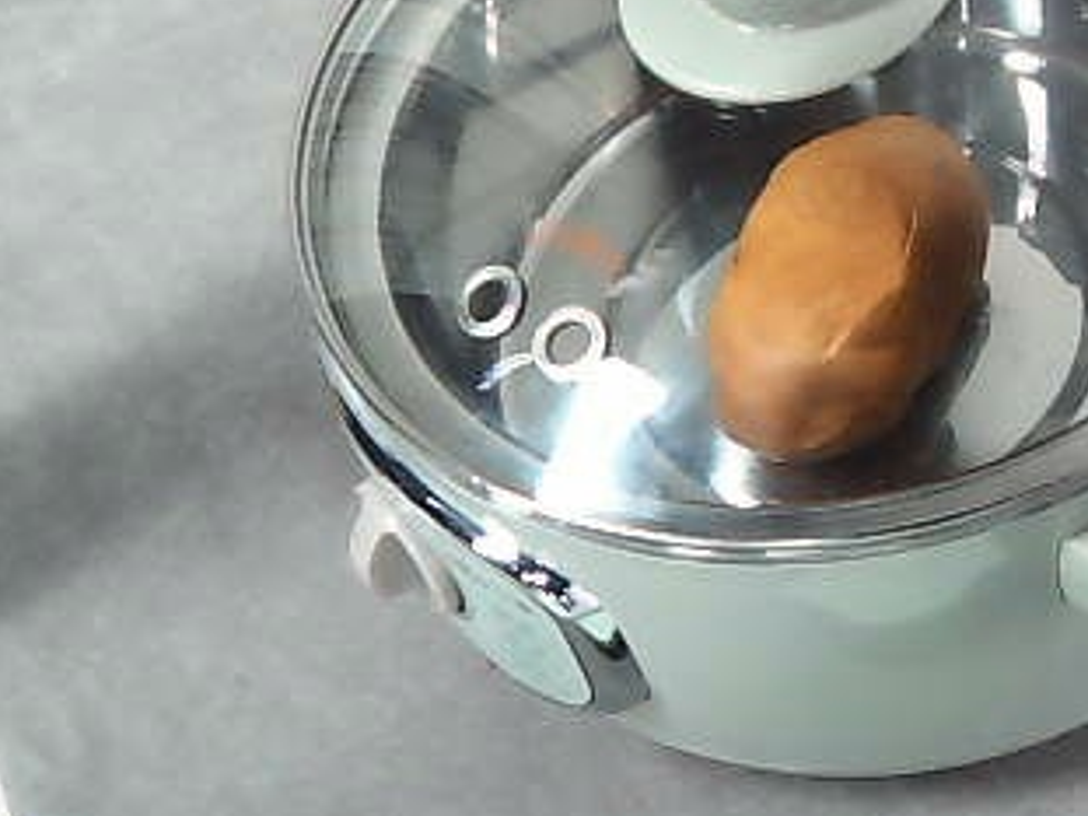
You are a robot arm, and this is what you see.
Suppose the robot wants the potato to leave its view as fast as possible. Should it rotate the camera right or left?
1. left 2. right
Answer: 1. left
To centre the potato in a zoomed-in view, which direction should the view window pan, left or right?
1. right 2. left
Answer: 1. right
